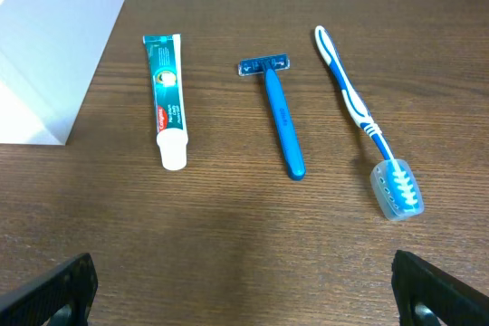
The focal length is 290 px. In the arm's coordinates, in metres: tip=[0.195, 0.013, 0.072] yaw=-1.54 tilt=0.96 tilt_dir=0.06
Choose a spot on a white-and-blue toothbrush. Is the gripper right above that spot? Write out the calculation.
White-and-blue toothbrush: at (395, 186)
Going straight down, the gripper lands at: (242, 297)
Error right in the image ~ 0.092 m
Error up in the image ~ 0.058 m
Image right, in the arm's axes = (cos(yaw), sin(yaw)) = (cos(-1.54), sin(-1.54)) = (0.031, -1.000)
Image up, in the arm's axes = (-sin(yaw), cos(yaw)) = (1.000, 0.031)
Move = error right * image right + error up * image up = 0.092 * (0.031, -1.000) + 0.058 * (1.000, 0.031) = (0.061, -0.090) m
Target = tip + move = (0.195, 0.013) + (0.061, -0.090) = (0.256, -0.077) m
Length of the move = sqrt(0.061**2 + (-0.090)**2) = 0.109 m
Lined up (within 0.02 m)? 0.109 >= 0.02, so no
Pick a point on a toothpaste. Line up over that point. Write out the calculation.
Toothpaste: at (163, 44)
Going straight down, the gripper lands at: (242, 297)
Error right in the image ~ -0.070 m
Error up in the image ~ 0.205 m
Image right, in the arm's axes = (cos(yaw), sin(yaw)) = (cos(-1.54), sin(-1.54)) = (0.031, -1.000)
Image up, in the arm's axes = (-sin(yaw), cos(yaw)) = (1.000, 0.031)
Move = error right * image right + error up * image up = -0.070 * (0.031, -1.000) + 0.205 * (1.000, 0.031) = (0.203, 0.076) m
Target = tip + move = (0.195, 0.013) + (0.203, 0.076) = (0.398, 0.089) m
Length of the move = sqrt(0.203**2 + 0.076**2) = 0.217 m
Lined up to begin with (within 0.02 m)? 0.217 >= 0.02, so no
